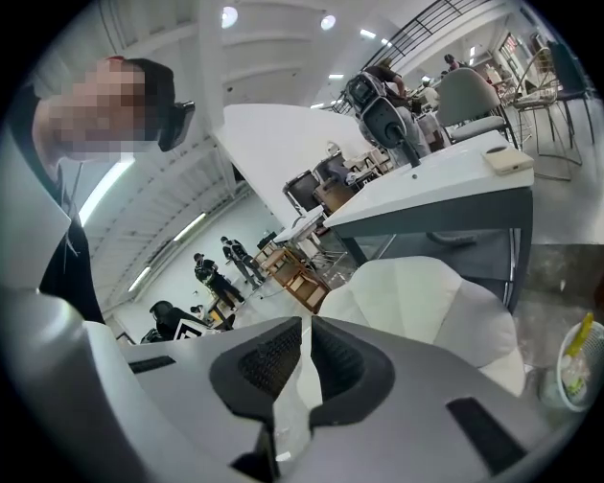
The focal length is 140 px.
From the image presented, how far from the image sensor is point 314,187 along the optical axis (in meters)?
2.278

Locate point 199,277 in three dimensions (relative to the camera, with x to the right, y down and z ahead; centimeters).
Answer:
(-262.2, 91.7, 323.8)

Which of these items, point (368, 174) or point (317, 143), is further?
point (317, 143)

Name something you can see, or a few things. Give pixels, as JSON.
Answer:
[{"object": "grey-topped desk", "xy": [447, 189]}]

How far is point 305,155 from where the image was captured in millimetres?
2525

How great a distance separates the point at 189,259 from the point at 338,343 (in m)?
5.207

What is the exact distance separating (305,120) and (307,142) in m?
0.695

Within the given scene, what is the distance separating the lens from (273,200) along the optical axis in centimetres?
221.6

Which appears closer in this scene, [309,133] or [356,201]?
[356,201]

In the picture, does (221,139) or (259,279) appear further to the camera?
(259,279)

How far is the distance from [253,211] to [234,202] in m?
0.714

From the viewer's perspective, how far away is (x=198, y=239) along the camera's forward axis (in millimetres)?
4039

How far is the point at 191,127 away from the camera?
5.186 ft

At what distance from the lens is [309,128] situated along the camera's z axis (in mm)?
2656

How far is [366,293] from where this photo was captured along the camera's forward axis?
22.03 inches

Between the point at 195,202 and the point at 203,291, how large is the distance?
2659 millimetres

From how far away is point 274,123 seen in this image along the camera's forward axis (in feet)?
7.719

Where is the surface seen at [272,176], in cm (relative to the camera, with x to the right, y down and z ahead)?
(-48.2, -105.8, 223.2)
